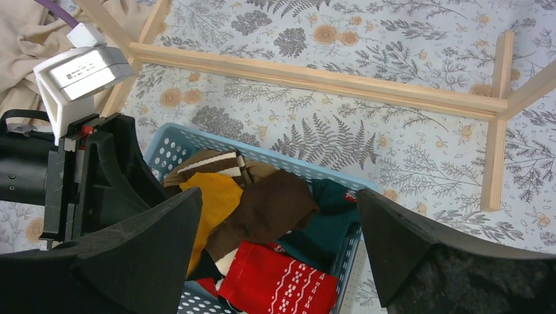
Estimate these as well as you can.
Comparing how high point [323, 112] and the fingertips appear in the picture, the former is higher.
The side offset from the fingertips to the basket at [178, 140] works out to 14.5 centimeters left.
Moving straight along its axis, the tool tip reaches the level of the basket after 19.8 centimeters.
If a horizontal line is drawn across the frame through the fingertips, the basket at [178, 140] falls above it.
